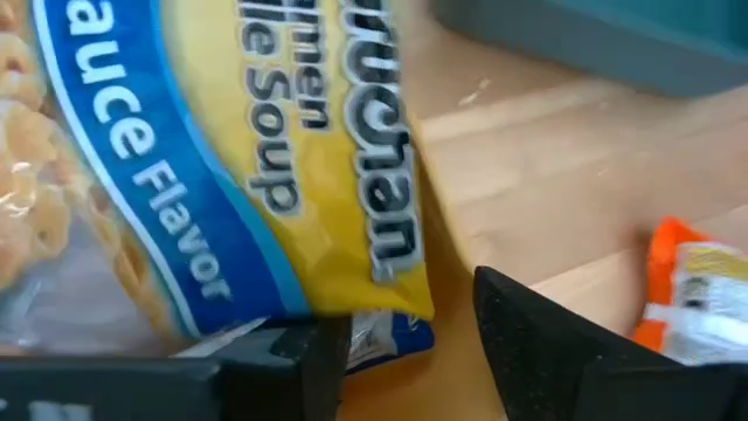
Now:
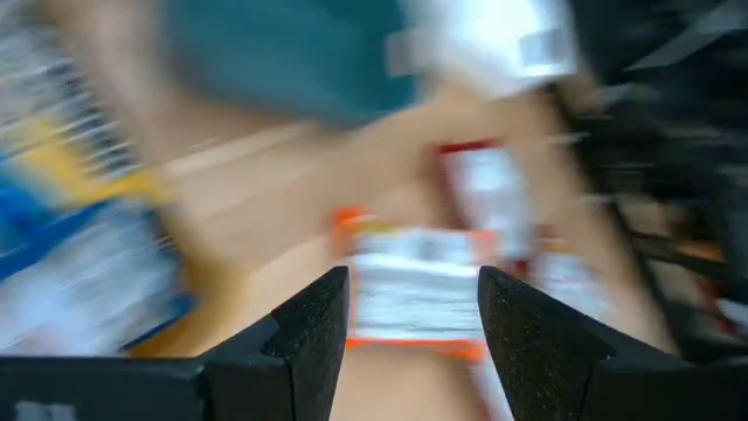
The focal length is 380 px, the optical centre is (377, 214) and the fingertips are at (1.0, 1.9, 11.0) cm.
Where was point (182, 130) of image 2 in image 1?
[449, 77]
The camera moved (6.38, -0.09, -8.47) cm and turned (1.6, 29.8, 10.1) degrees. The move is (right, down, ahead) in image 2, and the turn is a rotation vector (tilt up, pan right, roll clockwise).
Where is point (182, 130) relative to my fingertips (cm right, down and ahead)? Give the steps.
Match in image 1: (449, 77)
Lens distortion: small
Corrected for the turn = (449, 77) rotated by (-1.6, -29.8, -10.1) degrees = (221, 89)
Disparity in y = 89 - 130 = -41 px
Pixels from centre = 89 - 214 = -125 px
Depth = (focal length * move down - pixels from centre * move ahead) / disparity = (380 * (-0.09) - (-125) * (-8.47)) / (-41) = (-34.2 - 1058.75) / (-41) = -1092.95 / (-41) = 26.7 cm
Right of the camera: about -13.9 cm
Down from the camera: about -5.9 cm
Offset = (right, down, depth) - fingertips = (-13.9, -5.9, 26.7) - (1.0, 1.9, 11.0) = (-14.9, -7.8, 15.7) cm
Between the fingers? no
